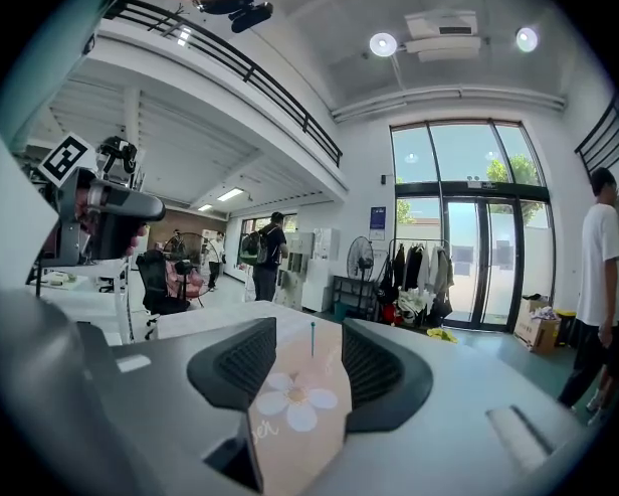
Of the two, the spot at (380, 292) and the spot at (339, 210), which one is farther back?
spot at (339, 210)
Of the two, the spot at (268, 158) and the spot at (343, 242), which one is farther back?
spot at (343, 242)
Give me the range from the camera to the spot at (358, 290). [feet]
9.2
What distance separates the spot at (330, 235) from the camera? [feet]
10.0
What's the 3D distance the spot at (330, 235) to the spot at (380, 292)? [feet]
4.7
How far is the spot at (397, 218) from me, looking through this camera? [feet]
9.2
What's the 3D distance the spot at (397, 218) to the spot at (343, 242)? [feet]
4.1
